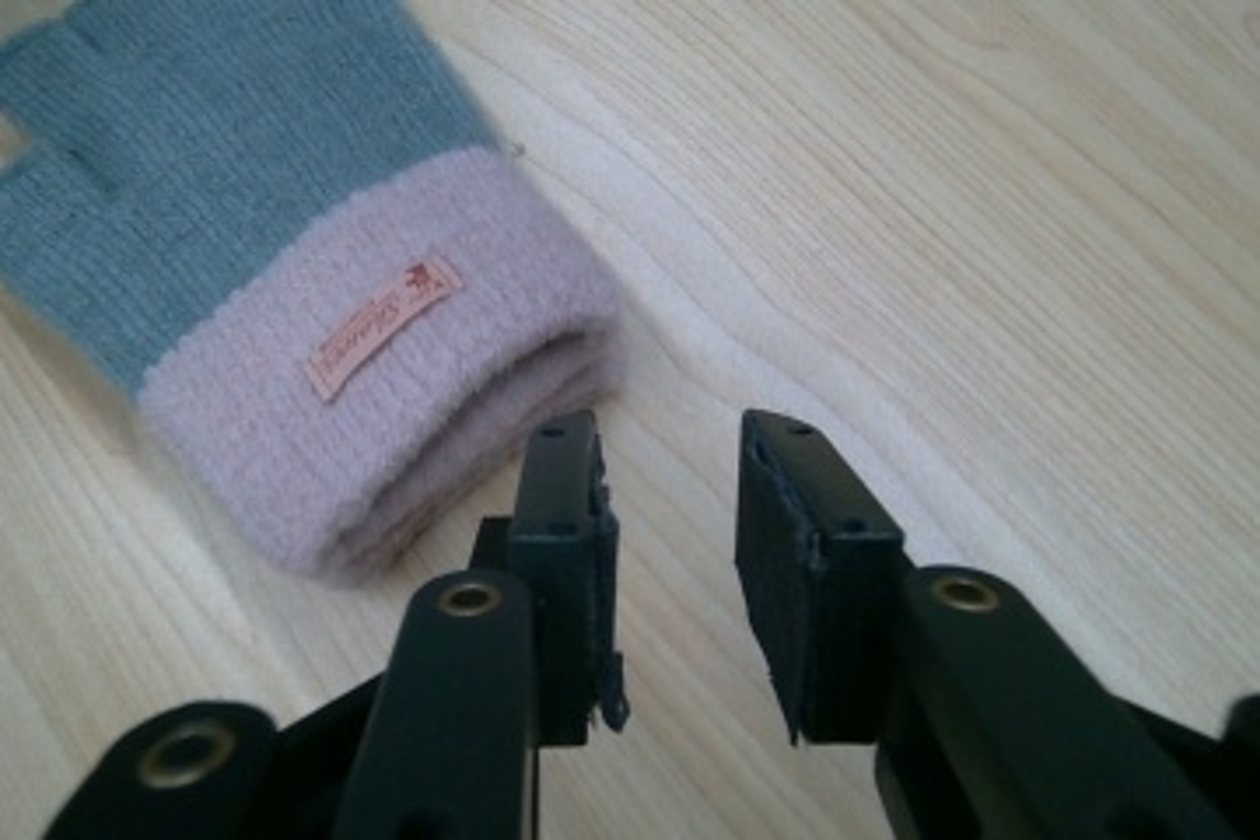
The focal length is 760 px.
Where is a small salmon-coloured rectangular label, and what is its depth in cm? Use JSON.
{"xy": [428, 281], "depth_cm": 13.3}
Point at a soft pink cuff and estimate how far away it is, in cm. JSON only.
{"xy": [334, 474], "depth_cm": 12.3}
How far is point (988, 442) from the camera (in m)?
0.17
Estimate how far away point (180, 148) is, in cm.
16.8
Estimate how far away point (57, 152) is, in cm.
16.0
